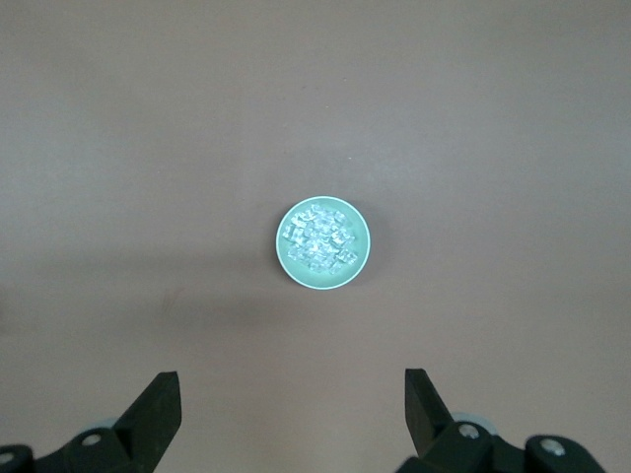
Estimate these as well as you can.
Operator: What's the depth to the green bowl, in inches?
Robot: 22.4 in
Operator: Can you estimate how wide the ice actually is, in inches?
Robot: 3.8 in
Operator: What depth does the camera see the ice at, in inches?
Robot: 22.6 in
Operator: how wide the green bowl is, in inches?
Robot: 5.4 in
